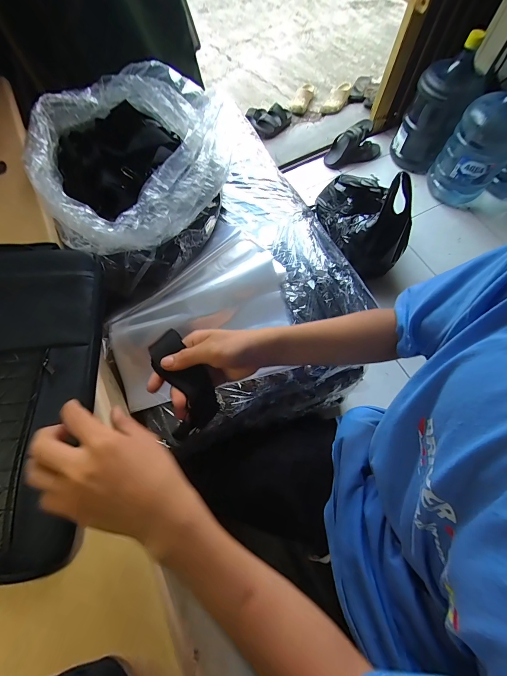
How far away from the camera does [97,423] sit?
9.82 inches

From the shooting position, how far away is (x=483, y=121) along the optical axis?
1112mm

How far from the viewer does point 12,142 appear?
50.7 cm

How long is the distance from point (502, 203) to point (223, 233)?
5.061ft

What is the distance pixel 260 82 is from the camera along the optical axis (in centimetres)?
198.7

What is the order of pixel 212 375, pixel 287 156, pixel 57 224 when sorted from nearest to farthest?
pixel 212 375
pixel 57 224
pixel 287 156

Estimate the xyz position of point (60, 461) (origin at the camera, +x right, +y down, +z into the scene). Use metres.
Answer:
(-0.150, 0.096, 0.228)

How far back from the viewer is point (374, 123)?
5.024 feet

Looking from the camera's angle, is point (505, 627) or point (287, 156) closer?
point (505, 627)

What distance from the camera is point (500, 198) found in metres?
1.408

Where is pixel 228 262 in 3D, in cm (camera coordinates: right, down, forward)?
(-5.0, -14.8, 58.1)

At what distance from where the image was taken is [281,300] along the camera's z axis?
1.795 ft

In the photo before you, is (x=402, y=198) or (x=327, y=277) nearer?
(x=327, y=277)

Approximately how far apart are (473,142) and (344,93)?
98.8 centimetres

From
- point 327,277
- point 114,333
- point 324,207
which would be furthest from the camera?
point 324,207

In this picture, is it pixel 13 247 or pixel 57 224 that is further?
pixel 57 224

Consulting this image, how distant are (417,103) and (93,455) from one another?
5.731ft

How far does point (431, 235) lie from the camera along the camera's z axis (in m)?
1.378

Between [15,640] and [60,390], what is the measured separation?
8.76 inches

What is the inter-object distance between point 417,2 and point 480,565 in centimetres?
160.8

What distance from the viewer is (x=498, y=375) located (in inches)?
7.87

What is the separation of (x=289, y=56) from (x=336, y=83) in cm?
53.8

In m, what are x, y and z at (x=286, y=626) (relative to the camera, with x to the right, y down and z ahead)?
(0.028, 0.239, 0.244)
